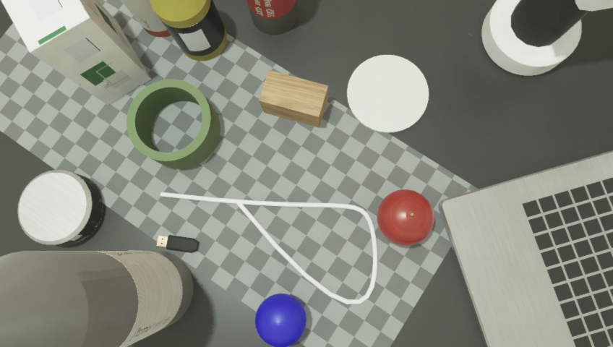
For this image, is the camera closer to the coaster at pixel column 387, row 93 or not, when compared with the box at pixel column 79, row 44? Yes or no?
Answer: No
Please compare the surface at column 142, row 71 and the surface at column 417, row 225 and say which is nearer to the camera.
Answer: The surface at column 417, row 225
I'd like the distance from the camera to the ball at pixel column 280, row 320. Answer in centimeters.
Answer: 45 centimetres
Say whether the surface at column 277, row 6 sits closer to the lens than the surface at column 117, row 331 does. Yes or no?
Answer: No
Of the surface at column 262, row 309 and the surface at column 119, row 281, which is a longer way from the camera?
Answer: The surface at column 262, row 309
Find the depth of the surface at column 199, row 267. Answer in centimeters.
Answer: 51 centimetres
